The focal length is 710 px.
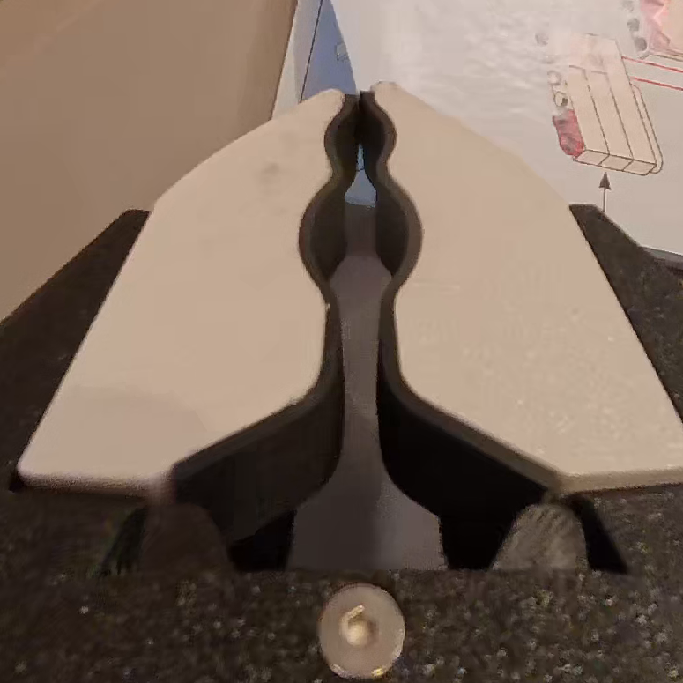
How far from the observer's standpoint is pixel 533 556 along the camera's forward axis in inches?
2.49

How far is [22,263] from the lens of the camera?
149mm

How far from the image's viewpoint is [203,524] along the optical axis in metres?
0.07

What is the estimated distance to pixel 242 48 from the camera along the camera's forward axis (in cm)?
15.2

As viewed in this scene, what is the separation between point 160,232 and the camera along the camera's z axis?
0.300 feet

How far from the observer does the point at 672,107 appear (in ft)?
0.52

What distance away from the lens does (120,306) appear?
8.3cm

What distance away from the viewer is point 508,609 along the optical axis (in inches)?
2.26
